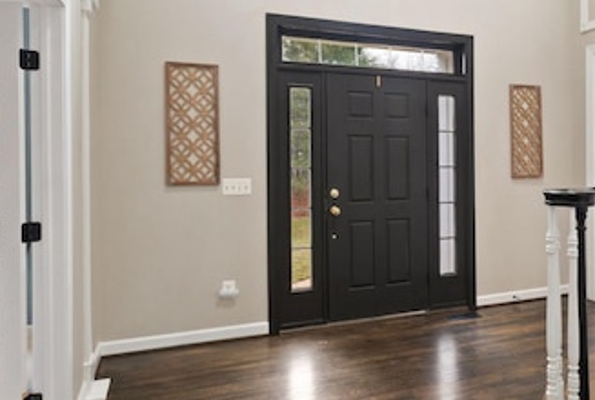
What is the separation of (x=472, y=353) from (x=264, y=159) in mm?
2010

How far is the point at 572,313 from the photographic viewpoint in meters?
2.03

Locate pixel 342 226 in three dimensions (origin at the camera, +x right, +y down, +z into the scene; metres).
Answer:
(0.38, 0.20, 4.54)

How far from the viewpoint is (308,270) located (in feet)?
14.8

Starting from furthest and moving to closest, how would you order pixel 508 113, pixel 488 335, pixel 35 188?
1. pixel 508 113
2. pixel 488 335
3. pixel 35 188

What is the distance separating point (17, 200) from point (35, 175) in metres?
0.14

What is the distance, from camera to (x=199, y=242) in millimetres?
4273

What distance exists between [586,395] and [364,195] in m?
2.67

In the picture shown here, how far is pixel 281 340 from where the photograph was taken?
427cm

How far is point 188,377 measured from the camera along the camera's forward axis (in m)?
3.70

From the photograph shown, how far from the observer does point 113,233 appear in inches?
164

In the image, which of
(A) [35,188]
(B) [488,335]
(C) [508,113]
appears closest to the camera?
(A) [35,188]

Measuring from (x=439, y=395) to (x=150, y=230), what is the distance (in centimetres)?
223

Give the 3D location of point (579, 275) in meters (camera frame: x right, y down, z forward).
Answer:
(1.02, 0.28, 1.95)

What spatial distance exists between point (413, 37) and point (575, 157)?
1964 mm

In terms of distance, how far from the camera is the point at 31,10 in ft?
8.78

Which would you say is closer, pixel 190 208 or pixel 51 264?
pixel 51 264

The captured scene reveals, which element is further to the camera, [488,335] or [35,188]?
[488,335]

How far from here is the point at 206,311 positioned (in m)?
4.32

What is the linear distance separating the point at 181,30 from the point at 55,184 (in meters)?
1.81

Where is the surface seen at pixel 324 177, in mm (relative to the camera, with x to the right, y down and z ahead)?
(230, -181, 4471)

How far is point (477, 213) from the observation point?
4.81 metres

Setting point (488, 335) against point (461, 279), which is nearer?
point (488, 335)
